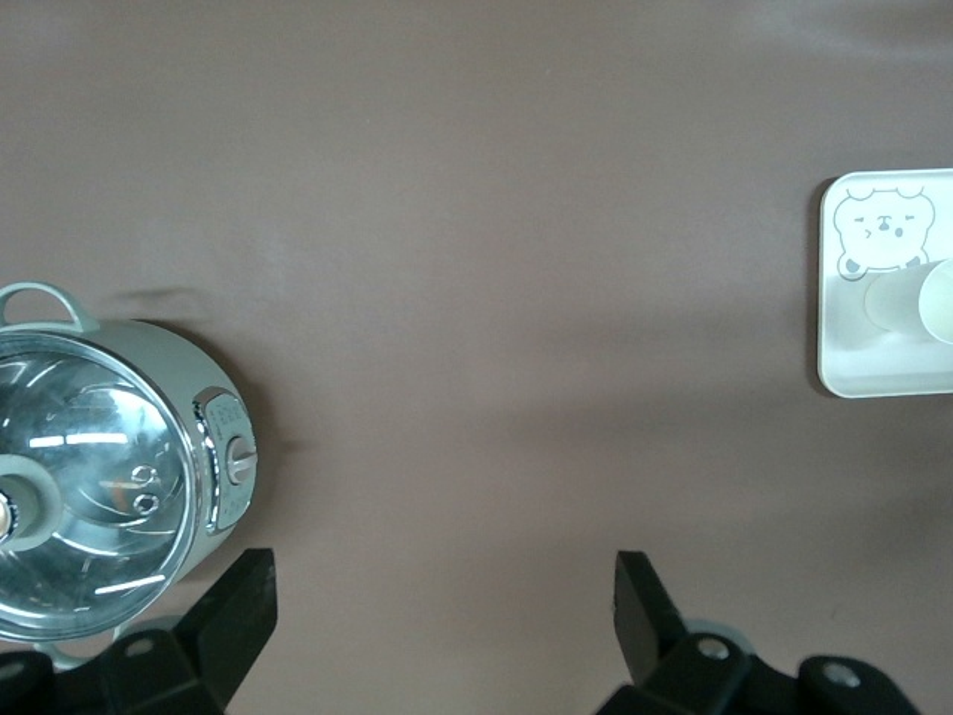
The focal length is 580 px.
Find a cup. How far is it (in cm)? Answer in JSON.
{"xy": [909, 301], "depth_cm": 51.0}
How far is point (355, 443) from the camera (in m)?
0.57
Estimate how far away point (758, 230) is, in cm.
56.7
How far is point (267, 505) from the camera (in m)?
0.58
